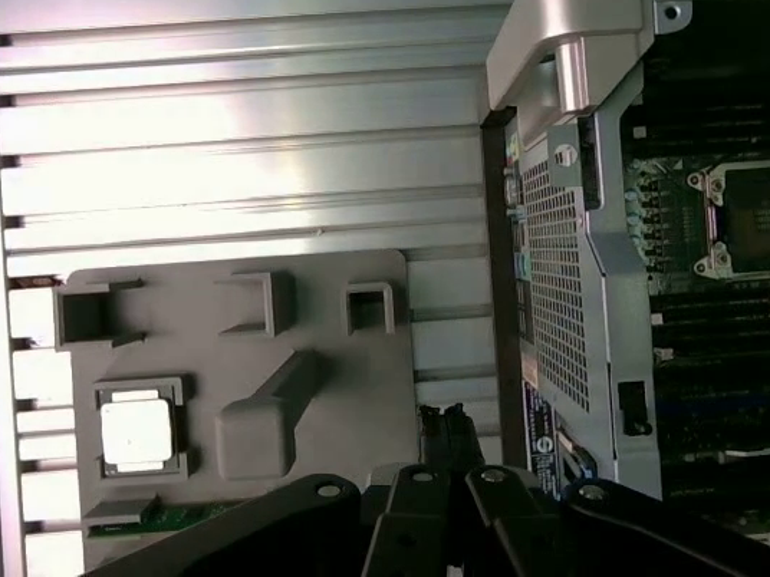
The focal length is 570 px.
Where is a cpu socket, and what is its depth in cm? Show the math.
Location: (769, 210)
Opposite edges: (762, 162), (769, 277)
Size in the image = √((769 - 762)² + (277 - 162)²) = 115 px
Physical size ≈ 7.3 cm
Depth = focal length × physical size / size in the image = 570 × 7.3 / 115 = 36.2 cm
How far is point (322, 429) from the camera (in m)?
0.37
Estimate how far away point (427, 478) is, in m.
0.12
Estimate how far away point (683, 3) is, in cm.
21.1
